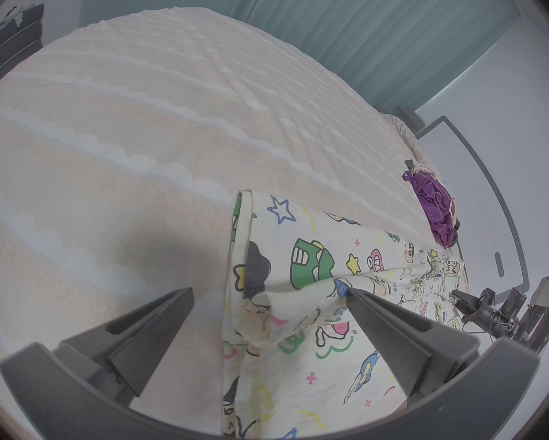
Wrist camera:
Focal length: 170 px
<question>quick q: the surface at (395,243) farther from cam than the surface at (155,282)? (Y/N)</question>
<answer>Y.</answer>
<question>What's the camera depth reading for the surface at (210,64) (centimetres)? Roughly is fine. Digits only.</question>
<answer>20</answer>
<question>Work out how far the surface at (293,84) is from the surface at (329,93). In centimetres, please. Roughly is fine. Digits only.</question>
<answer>21</answer>
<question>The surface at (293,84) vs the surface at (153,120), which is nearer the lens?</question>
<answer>surface at (153,120)</answer>
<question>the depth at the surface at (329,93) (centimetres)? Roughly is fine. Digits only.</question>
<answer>45</answer>
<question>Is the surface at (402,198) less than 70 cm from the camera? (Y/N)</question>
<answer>Y.</answer>
